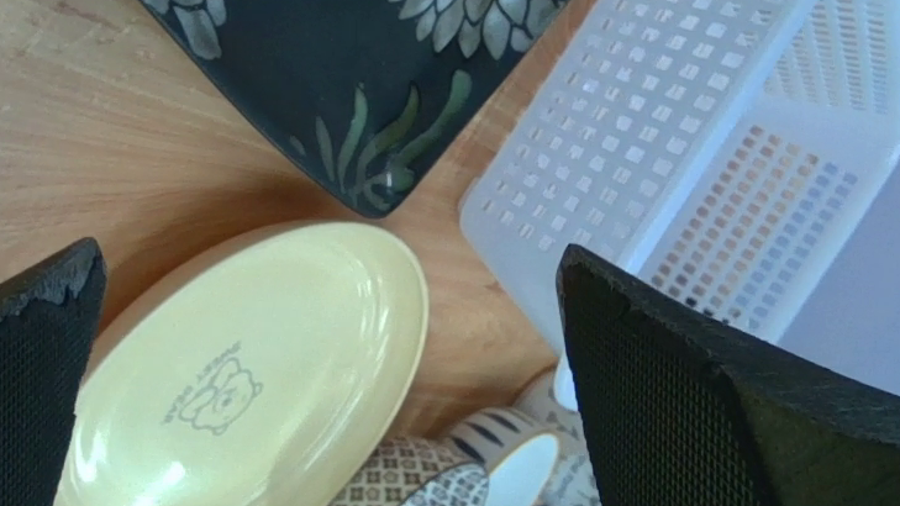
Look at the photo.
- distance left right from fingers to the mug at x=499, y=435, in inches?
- It's 4.0 in right.
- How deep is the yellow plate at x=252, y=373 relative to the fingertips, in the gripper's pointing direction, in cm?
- It's 7.6 cm.
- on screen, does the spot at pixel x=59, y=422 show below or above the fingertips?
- The spot at pixel x=59, y=422 appears below the fingertips in the photo.
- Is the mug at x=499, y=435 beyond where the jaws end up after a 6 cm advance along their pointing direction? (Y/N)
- Y
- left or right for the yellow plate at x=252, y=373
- From what I can see, left.
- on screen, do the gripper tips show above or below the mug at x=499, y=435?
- The gripper tips appear above the mug at x=499, y=435 in the picture.
